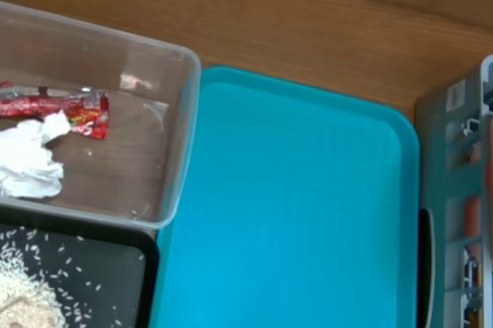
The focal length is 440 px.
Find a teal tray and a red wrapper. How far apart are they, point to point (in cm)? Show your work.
Teal tray: at (284, 307), depth ≈ 48.2 cm
Red wrapper: at (85, 106), depth ≈ 46.9 cm
Difference in the image plane ≈ 30.9 cm
Depth difference = 48.2 - 46.9 = 1.3 cm
Distance = √(difference in the image plane² + depth difference²) = √(30.9² + 1.3²) = 30.9 cm
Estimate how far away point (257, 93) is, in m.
0.54
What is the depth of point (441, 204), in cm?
50.7
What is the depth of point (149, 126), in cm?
50.6
